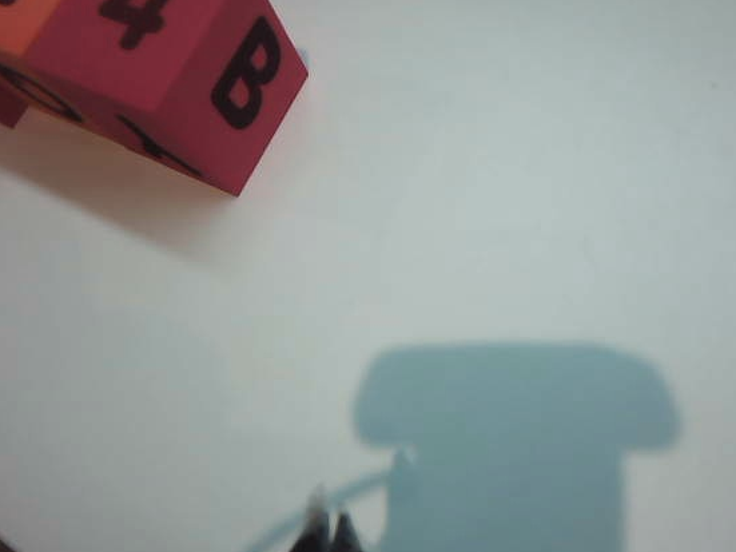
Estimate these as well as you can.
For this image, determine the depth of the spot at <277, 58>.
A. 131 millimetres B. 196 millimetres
B
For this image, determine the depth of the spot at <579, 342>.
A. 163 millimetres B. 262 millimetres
A
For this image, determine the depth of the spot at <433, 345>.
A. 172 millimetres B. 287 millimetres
A
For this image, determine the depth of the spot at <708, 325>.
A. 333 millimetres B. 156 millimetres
B
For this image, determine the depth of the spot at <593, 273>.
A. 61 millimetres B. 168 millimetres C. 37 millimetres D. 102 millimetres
B
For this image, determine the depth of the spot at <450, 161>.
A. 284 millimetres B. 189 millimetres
B
